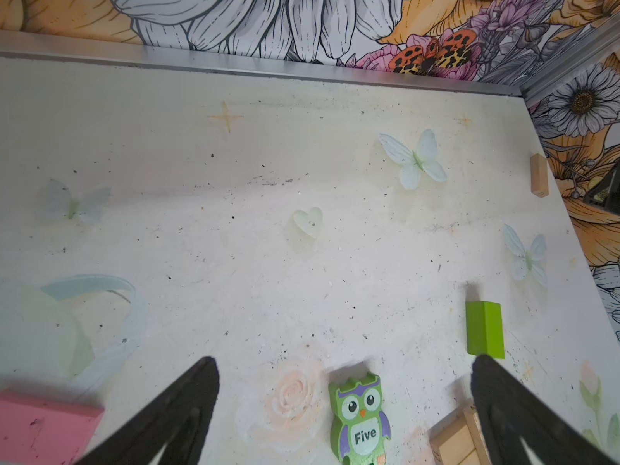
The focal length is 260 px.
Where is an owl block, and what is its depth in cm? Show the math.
Pixel: (360, 430)
Opposite edges: (334, 420), (387, 418)
Span in pixels = √((387 - 334)² + (420 - 418)²) = 53 px
Actual span ≈ 5.2 cm
Distance = focal length × actual span / span in pixels = 260 × 5.2 / 53 = 25.5 cm
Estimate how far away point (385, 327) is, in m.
0.293
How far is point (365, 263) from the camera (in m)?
0.304
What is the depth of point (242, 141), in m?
0.282
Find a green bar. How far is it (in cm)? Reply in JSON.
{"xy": [484, 312], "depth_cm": 32.0}
